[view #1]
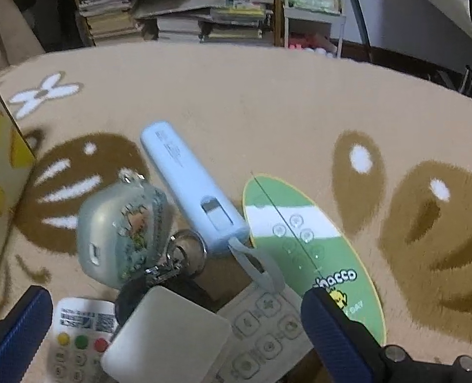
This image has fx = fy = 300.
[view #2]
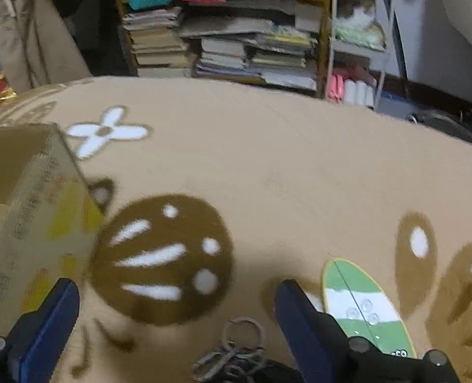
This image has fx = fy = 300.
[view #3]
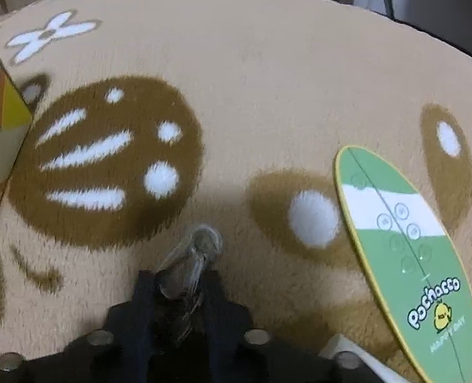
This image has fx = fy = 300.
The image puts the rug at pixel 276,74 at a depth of 18.5 cm.
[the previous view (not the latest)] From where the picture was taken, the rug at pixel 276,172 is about 27.9 cm away.
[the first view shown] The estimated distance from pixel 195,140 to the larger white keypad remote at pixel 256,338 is 15.7 cm.
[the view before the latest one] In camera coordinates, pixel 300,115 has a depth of 34.0 cm.
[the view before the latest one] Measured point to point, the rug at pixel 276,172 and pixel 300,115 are 10.0 cm apart.
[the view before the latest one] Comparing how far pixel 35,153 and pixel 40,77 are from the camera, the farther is pixel 40,77.
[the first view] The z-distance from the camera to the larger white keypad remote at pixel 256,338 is 13.6 cm.
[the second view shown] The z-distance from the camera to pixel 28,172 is 13.2 cm.
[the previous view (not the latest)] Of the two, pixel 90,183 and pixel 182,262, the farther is pixel 90,183.
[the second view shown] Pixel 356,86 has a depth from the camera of 95.3 cm.
